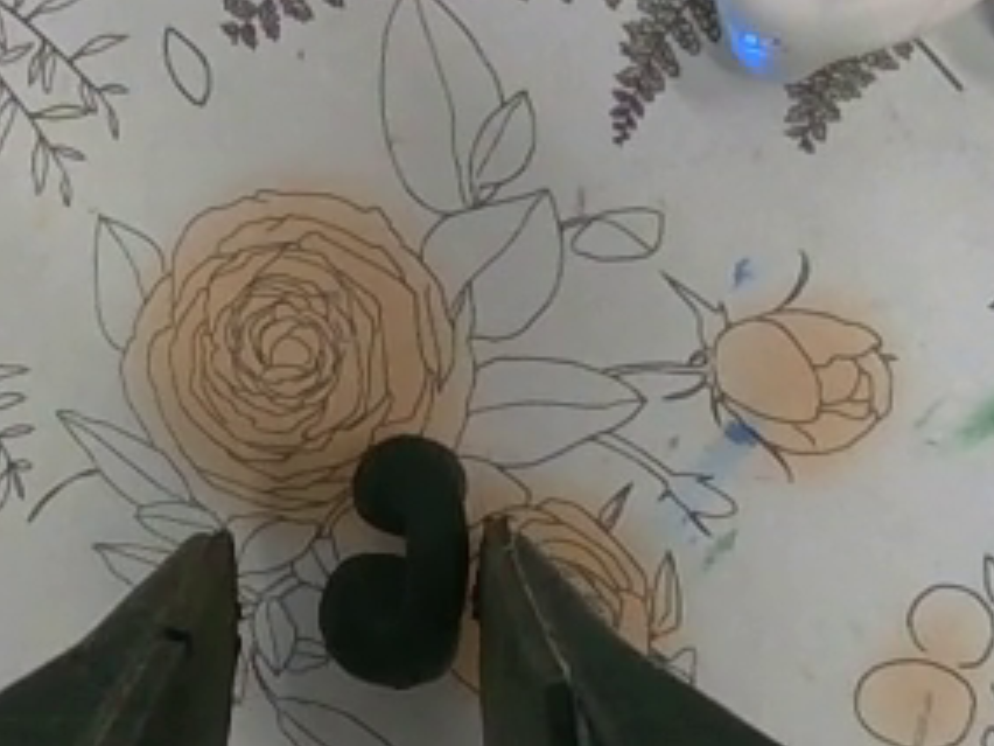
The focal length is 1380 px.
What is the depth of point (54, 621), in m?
0.176
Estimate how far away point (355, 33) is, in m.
0.153
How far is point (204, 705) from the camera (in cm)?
10.6
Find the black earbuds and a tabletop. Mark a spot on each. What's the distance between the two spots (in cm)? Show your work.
Black earbuds: at (400, 572), depth ≈ 16.1 cm
Tabletop: at (929, 688), depth ≈ 15.2 cm
Gap across the image ≈ 6.0 cm
Depth gap = 16.1 - 15.2 = 0.9 cm
Distance = sqrt(gap across the image^2 + depth gap^2) = sqrt(6.0^2 + 0.9^2) = 6.1 cm
